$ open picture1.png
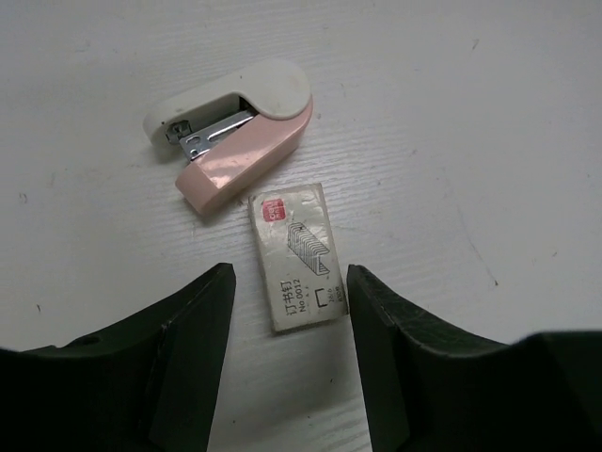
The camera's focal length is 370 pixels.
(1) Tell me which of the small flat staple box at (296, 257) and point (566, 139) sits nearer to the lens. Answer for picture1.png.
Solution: The small flat staple box at (296, 257)
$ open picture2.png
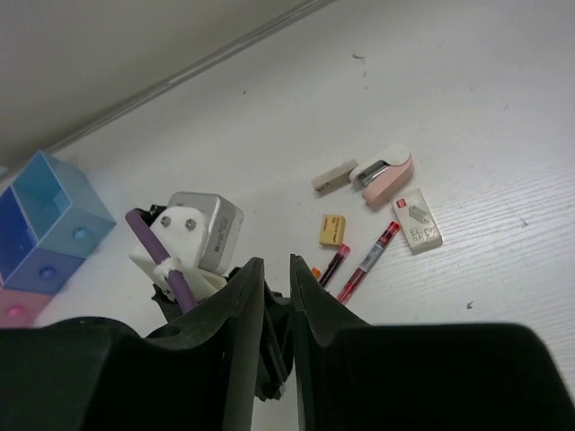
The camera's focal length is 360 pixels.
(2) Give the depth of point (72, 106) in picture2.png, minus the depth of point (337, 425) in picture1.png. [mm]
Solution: 510 millimeters
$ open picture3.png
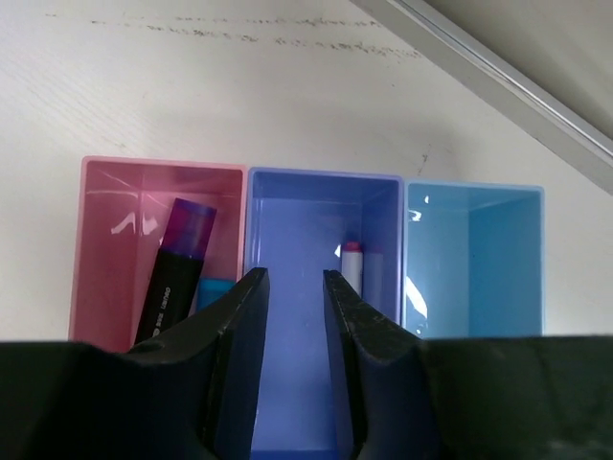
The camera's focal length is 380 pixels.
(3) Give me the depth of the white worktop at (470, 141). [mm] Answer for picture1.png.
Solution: Approx. 183 millimeters
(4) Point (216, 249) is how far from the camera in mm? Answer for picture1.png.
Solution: Approx. 154 millimeters
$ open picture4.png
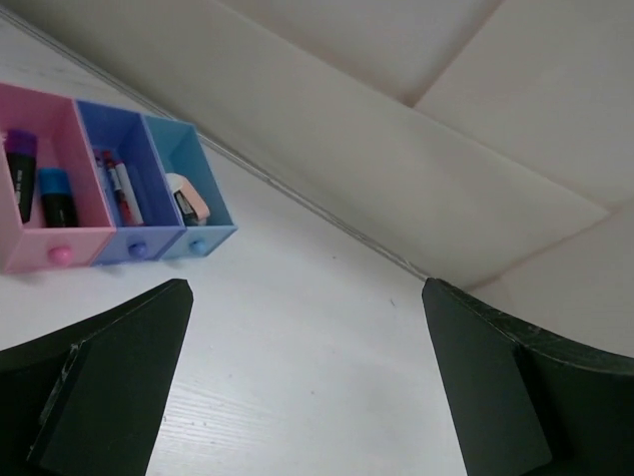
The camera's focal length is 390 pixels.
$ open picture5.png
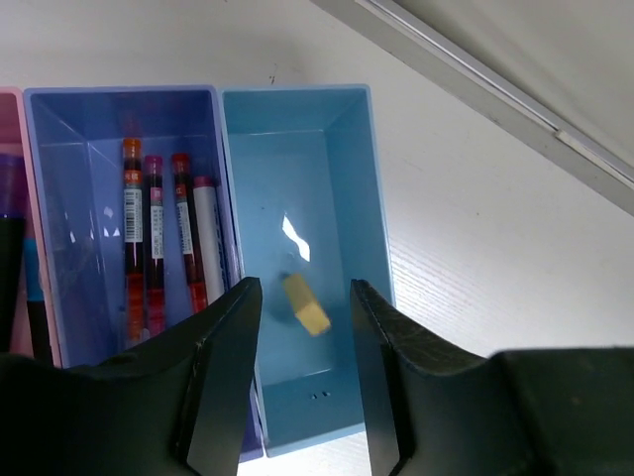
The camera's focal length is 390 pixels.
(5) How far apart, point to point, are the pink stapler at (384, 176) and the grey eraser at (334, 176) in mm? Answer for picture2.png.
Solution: Approx. 55 millimeters
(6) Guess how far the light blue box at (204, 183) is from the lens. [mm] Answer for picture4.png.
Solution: Approx. 517 millimeters
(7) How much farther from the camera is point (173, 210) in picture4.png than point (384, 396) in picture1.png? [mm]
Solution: 354 millimeters
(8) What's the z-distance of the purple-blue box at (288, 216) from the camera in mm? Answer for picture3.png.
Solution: Approx. 242 millimeters
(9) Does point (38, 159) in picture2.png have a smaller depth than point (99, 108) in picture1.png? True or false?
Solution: False
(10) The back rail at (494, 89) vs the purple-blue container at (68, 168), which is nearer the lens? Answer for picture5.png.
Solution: The purple-blue container
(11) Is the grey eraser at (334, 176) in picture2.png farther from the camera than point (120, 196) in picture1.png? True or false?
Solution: True
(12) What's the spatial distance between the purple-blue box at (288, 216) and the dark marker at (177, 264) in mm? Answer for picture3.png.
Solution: Approx. 74 millimeters
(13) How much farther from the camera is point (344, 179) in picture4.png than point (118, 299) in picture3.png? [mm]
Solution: 551 millimeters
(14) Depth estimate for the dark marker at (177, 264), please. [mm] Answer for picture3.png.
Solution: Approx. 219 millimeters
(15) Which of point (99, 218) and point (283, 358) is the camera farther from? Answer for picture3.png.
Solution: Point (283, 358)
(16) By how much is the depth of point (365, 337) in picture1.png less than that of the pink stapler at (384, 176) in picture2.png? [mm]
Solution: 260 millimeters
